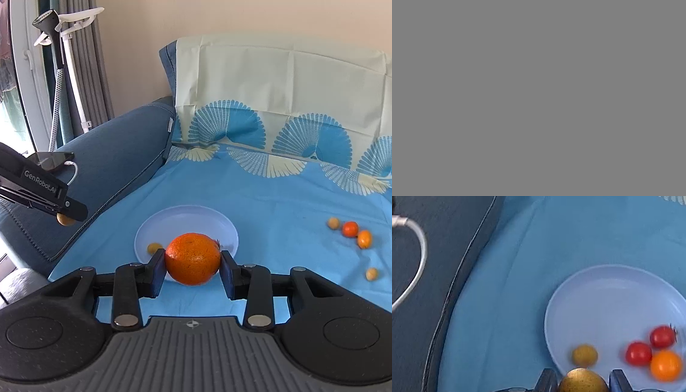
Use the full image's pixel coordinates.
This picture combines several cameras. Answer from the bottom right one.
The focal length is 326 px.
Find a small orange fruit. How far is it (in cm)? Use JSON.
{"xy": [666, 366], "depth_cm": 35.0}
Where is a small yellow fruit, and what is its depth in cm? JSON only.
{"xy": [585, 355], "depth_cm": 35.6}
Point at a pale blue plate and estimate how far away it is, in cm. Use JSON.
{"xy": [594, 294], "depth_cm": 41.8}
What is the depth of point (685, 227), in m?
0.537
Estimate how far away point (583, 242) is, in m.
0.483
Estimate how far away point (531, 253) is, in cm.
45.0
